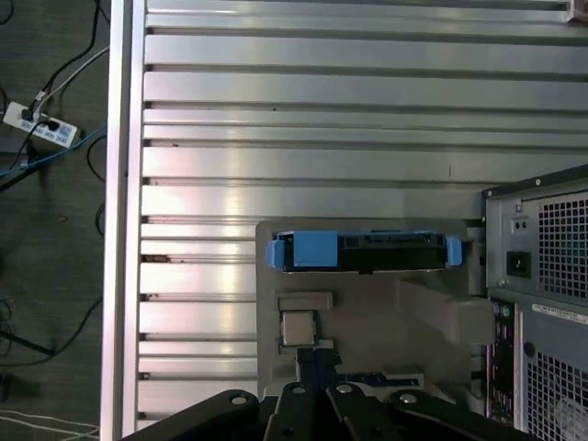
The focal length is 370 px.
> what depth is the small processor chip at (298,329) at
approximately 0.356 m
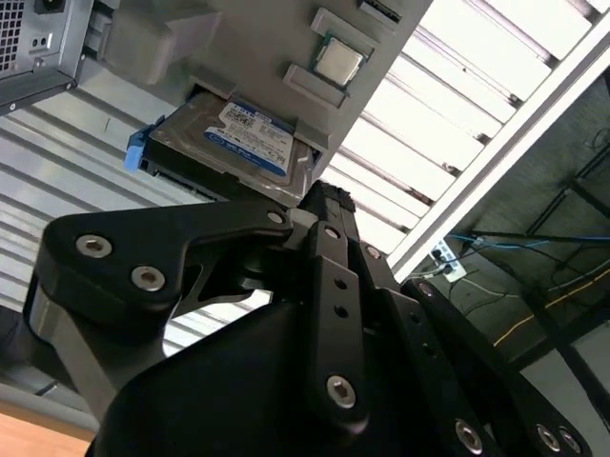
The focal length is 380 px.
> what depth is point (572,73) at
approximately 0.323 m
